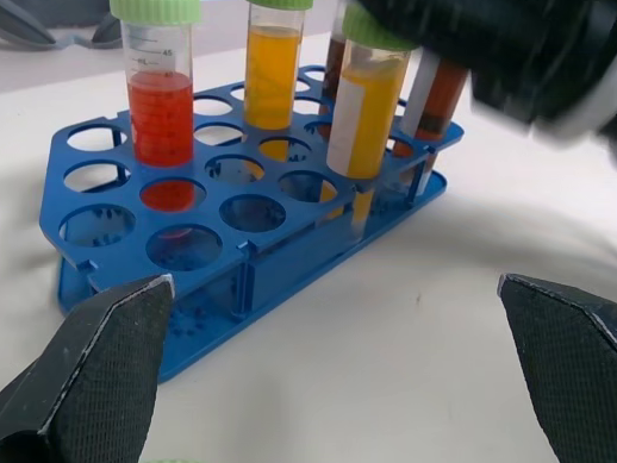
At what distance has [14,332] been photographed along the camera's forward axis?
0.605ft

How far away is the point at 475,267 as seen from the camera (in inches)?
10.27

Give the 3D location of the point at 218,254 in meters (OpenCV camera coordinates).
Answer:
(-0.036, 0.009, 0.185)

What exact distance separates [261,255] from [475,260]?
0.440 feet

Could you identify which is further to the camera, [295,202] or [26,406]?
[295,202]

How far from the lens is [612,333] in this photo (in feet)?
0.229

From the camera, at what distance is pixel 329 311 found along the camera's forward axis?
220 millimetres

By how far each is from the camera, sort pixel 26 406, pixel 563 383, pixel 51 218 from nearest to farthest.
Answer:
pixel 26 406 → pixel 563 383 → pixel 51 218

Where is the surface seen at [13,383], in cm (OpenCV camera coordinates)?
(-4.0, 2.1, 6.1)

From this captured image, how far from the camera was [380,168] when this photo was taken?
0.798 feet

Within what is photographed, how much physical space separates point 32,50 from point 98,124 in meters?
0.283

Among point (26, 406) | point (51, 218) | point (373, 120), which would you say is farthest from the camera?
point (373, 120)

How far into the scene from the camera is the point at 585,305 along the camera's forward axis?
0.076m

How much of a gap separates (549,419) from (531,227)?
9.47 inches

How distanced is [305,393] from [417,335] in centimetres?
6.2

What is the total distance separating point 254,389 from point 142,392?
4.17 inches

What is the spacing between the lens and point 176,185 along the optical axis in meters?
0.217

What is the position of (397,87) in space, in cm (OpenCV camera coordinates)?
(4.0, -6.4, 21.5)

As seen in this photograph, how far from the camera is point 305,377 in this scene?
0.615 ft

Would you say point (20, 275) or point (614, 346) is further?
point (20, 275)

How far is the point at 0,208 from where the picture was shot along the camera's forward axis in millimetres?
246

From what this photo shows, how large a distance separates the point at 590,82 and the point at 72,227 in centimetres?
20.4
